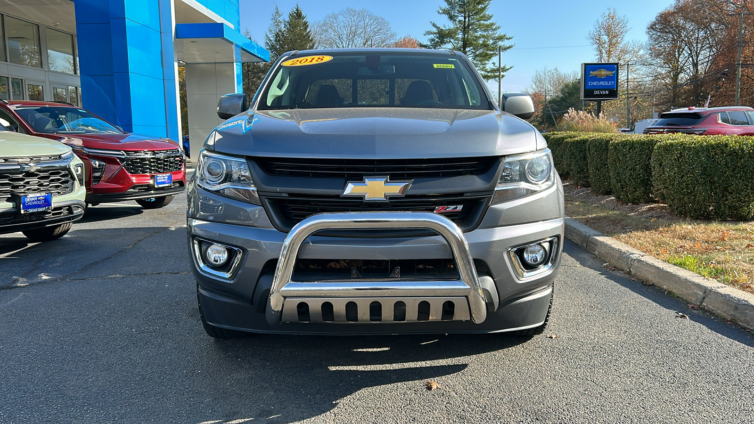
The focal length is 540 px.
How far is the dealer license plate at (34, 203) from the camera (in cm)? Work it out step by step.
Edges: (20, 204), (51, 200)
Real span ≈ 31.1 cm
Span in the image = √((51 - 20)² + (204 - 200)²) = 31 px
Distance = focal length × real span / span in the image = 540 × 31.1 / 31 = 541.7 cm
